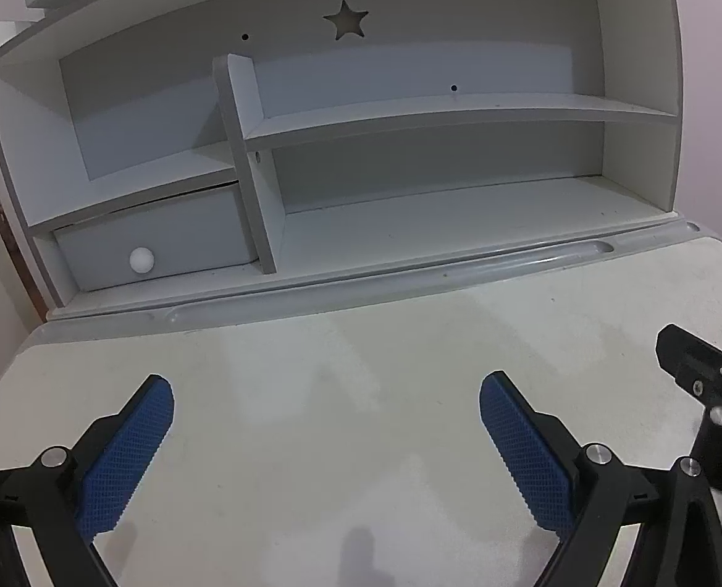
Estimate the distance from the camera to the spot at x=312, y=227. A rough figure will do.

42 centimetres

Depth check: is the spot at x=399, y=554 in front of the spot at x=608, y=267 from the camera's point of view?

yes

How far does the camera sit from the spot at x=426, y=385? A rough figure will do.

22 centimetres

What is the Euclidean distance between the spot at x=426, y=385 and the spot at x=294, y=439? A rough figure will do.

8 centimetres

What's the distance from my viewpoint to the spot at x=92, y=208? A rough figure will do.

28 centimetres

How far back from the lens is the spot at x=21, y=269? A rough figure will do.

44 centimetres

